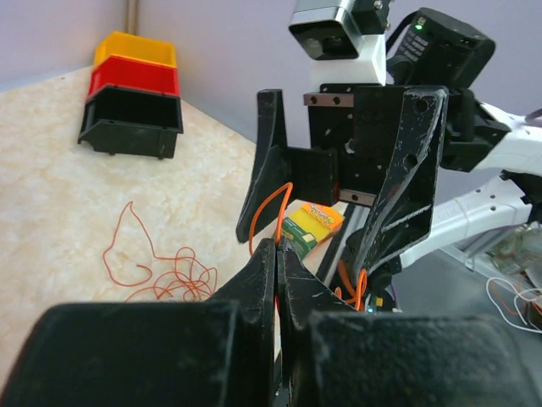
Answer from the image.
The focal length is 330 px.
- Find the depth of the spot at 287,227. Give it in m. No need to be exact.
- About 0.57 meters.
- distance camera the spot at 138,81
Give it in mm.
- About 761 millimeters.
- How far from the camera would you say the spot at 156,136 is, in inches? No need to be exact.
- About 24 inches.
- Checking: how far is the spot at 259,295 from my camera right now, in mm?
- About 84 millimeters.
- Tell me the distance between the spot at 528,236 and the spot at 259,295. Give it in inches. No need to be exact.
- About 35 inches.
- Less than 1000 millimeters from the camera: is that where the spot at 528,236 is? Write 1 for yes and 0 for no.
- 1
